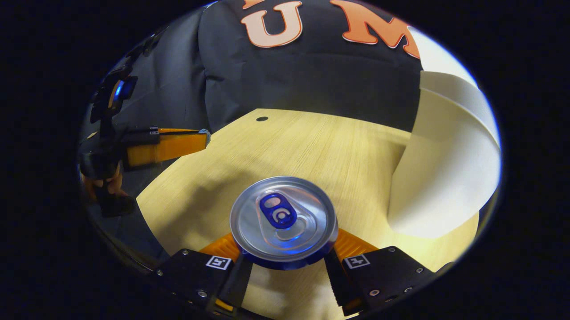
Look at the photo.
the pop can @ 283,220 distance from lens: 8.2 cm.
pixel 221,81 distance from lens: 51.3 cm.
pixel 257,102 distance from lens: 55.1 cm.
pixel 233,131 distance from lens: 42.1 cm.
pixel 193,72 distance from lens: 47.1 cm.
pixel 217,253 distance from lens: 7.3 cm.
